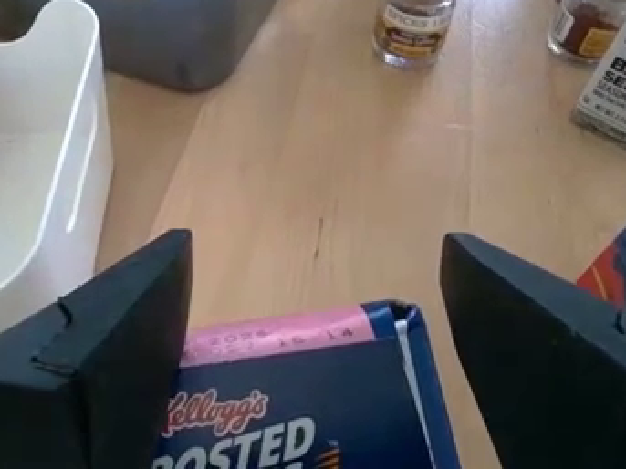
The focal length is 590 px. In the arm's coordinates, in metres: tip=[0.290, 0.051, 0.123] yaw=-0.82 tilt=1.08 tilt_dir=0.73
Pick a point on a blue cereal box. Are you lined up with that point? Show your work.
Blue cereal box: at (292, 404)
Going straight down, the gripper lands at: (276, 458)
Gap right in the picture ≈ -0.004 m
Gap up in the picture ≈ -0.025 m, ignoring height (the point only appears above the landing spot because of the viewpoint)
Picture right, in the arm's axes = (cos(yaw), sin(yaw)) = (cos(-0.82), sin(-0.82)) = (0.682, -0.731)
Picture up, in the arm's axes = (-sin(yaw), cos(yaw)) = (0.731, 0.682)
Move = gap right * picture right + gap up * picture up = -0.004 * (0.682, -0.731) + (-0.025) * (0.731, 0.682) = (-0.021, -0.014) m
New position = tip + move = (0.290, 0.051) + (-0.021, -0.014) = (0.269, 0.037) m
Length of the move = sqrt((-0.021)^2 + (-0.014)^2) = 0.025 m
Lined up (within 0.02 m)? 0.025 >= 0.02, so no
